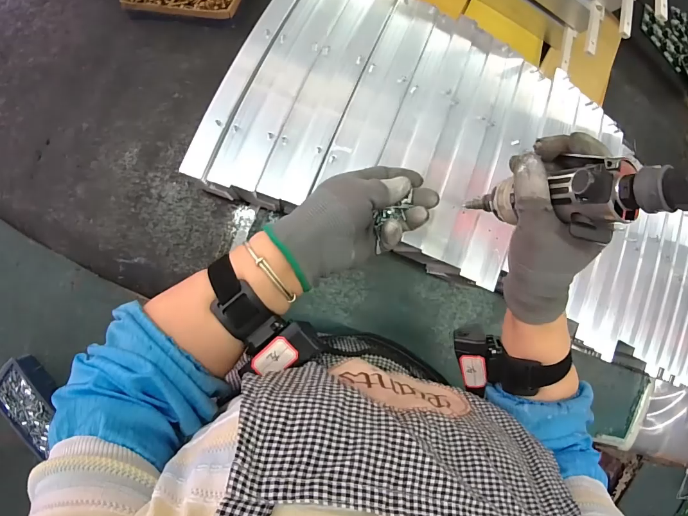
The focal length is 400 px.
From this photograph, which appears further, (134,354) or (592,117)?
(592,117)

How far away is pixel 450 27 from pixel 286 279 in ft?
1.17

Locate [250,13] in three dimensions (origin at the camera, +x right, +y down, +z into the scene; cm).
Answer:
(-13.2, -33.5, 45.6)

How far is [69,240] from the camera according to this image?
42.5cm

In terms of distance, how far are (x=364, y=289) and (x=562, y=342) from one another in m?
0.26

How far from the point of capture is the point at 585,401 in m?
0.29

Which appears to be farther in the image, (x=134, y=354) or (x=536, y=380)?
(x=536, y=380)

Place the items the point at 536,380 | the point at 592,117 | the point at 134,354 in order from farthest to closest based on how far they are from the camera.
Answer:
the point at 592,117 > the point at 536,380 > the point at 134,354

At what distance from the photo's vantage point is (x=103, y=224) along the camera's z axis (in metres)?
0.43

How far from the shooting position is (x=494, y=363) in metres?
0.33

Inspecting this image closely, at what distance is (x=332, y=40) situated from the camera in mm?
382

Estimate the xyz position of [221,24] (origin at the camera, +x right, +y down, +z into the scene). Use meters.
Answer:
(-0.170, -0.319, 0.451)

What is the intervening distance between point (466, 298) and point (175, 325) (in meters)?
0.39

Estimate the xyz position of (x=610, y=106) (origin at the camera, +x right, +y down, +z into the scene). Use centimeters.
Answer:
(48.9, -29.2, 57.1)

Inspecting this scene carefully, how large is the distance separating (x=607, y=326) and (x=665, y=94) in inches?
51.27

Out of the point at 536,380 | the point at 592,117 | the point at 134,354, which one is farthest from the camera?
the point at 592,117

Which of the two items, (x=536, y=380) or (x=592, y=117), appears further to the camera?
(x=592, y=117)

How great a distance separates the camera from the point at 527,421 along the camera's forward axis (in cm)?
29.1

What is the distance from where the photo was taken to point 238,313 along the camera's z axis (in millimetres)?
289

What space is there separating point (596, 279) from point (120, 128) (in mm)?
1798

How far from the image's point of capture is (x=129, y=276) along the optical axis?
445 mm

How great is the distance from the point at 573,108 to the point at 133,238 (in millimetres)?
592

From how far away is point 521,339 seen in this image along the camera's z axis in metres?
0.29
